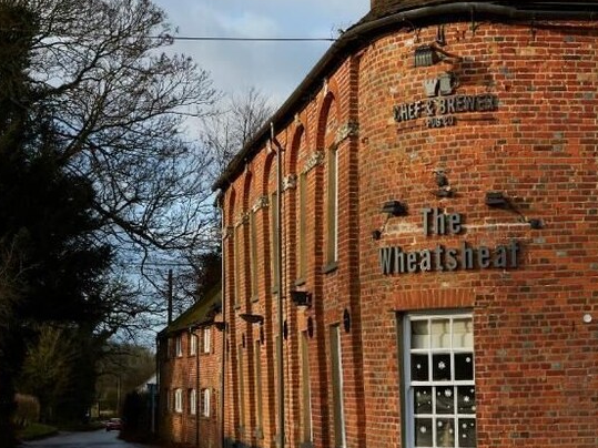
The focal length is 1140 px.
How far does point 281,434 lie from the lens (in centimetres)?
2129

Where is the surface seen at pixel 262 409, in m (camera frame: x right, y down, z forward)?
(-0.77, 3.95, 24.23)

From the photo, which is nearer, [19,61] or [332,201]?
[332,201]

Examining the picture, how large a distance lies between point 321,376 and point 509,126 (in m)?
6.12

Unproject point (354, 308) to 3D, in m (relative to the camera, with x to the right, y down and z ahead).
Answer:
(0.78, 1.19, 15.87)

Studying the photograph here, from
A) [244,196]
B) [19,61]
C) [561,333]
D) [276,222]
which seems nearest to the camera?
[561,333]

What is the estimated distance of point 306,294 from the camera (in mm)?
18810

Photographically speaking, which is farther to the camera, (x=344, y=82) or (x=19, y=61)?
(x=19, y=61)

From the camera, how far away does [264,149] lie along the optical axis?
23927 millimetres

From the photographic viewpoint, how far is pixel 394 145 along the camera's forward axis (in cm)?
1472

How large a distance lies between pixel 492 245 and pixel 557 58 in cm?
245

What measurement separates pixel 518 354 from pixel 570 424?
1018 mm

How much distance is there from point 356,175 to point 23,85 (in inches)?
867

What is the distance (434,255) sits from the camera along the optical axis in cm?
1404

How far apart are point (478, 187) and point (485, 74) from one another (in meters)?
1.42

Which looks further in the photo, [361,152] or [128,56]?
[128,56]

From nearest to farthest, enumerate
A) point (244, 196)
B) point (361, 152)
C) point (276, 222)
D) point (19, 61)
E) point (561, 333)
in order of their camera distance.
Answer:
point (561, 333)
point (361, 152)
point (276, 222)
point (244, 196)
point (19, 61)

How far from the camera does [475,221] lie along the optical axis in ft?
45.4

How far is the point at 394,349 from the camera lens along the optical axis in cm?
1451

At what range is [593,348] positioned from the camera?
1333 centimetres

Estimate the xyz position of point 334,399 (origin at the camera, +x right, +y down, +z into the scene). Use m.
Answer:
(0.57, 2.80, 18.09)

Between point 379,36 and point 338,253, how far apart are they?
3.38 m

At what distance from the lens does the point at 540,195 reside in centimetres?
1363
